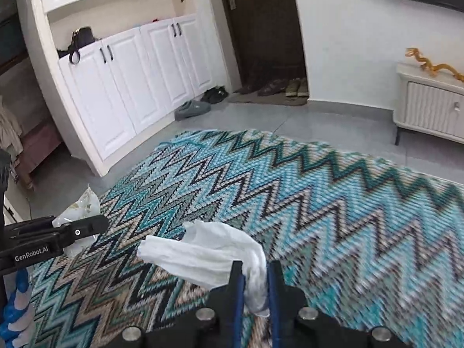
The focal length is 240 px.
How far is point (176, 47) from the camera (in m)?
1.670
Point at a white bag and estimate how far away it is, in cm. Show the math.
Pixel: (202, 258)
Edges: (200, 286), (229, 226)
Span in the image = sqrt((229 - 200)**2 + (286 - 226)**2) = 67 px
Actual span ~ 4.0 cm
Distance from the camera = focal length * actual span / span in the image = 240 * 4.0 / 67 = 14.3 cm
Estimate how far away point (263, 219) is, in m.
0.261
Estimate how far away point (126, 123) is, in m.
1.547
